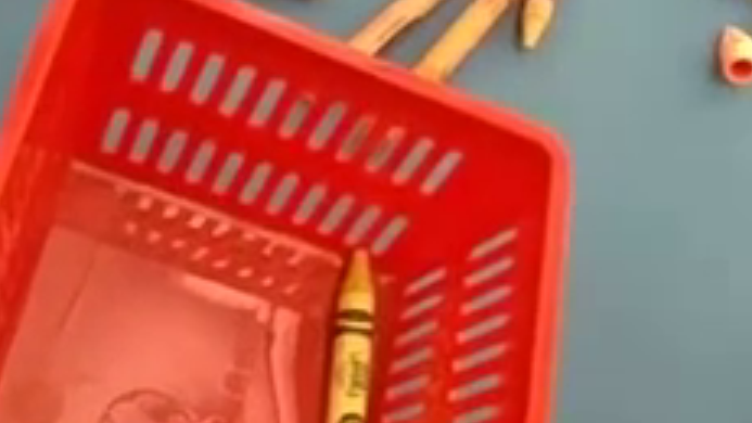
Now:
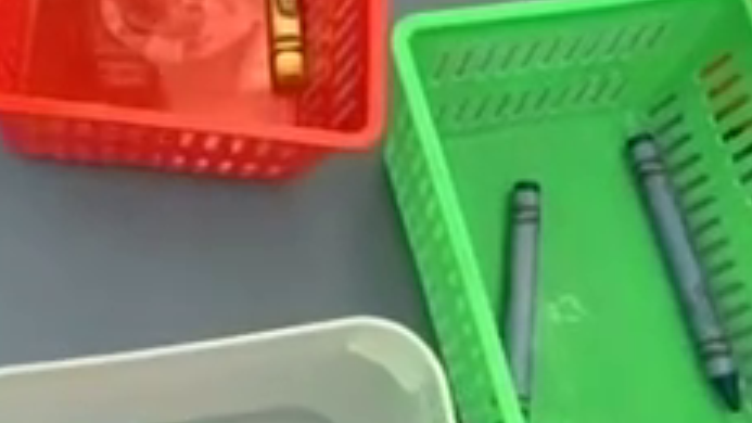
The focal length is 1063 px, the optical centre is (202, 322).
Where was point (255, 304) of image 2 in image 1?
out of view
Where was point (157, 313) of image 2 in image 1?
out of view
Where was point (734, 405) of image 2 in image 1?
out of view
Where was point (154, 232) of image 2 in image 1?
out of view
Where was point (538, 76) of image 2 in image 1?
out of view
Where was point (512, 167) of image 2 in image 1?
out of view
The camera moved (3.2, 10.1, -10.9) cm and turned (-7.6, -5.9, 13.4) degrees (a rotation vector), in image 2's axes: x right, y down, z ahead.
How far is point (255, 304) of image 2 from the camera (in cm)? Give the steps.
Same point in image 1: out of view, so can't triangulate
Depth by eye ~ 31.6 cm
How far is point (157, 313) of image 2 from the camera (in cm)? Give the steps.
Same point in image 1: out of view, so can't triangulate
Depth by eye ~ 31.1 cm
